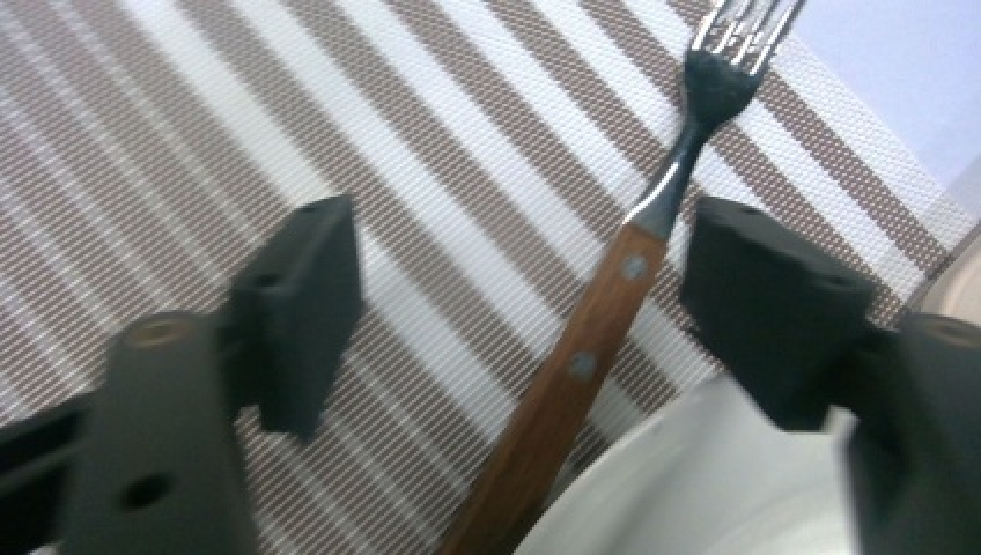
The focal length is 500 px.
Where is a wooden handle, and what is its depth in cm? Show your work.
Position in the image: (498, 514)
Edge pixels: (531, 385), (586, 415)
Apparent span = sqrt((586 - 531)^2 + (415 - 385)^2) = 63 px
True span: about 1.5 cm
Depth = focal length * true span / apparent span = 500 * 1.5 / 63 = 11.9 cm
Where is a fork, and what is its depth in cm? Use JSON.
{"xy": [741, 33], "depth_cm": 15.3}
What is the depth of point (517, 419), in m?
0.12
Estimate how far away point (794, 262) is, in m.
0.08
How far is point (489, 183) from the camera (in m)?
0.13
